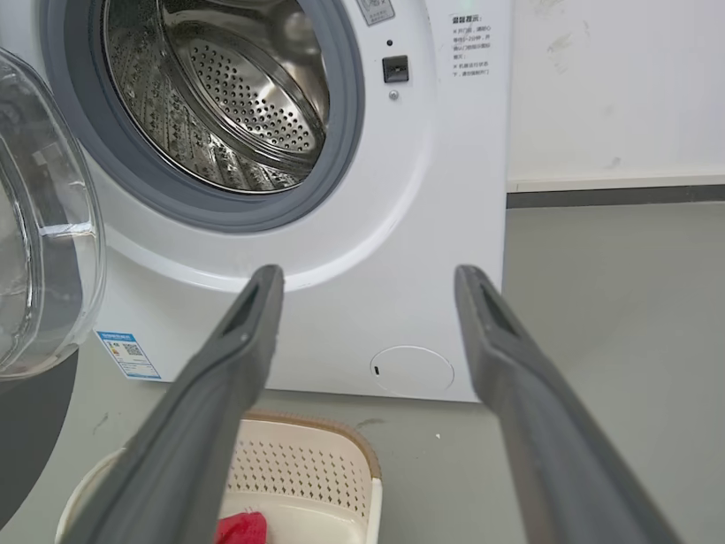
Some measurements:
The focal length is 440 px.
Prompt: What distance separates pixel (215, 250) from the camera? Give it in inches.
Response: 22.0 in

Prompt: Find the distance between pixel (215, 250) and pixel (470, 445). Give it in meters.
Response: 0.437 m

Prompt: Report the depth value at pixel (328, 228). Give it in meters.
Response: 0.507 m

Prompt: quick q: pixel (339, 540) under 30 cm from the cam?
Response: nope

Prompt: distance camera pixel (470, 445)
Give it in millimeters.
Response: 619 mm

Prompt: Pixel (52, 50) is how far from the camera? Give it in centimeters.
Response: 43.5 cm

